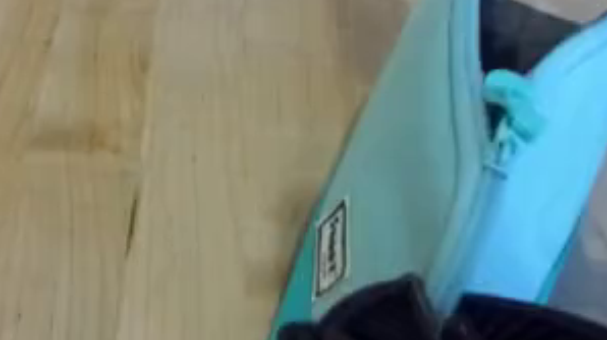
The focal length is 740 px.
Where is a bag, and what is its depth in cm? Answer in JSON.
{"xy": [449, 206], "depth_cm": 21.1}
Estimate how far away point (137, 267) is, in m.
0.28
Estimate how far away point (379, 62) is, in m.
0.39
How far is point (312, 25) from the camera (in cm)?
39.6
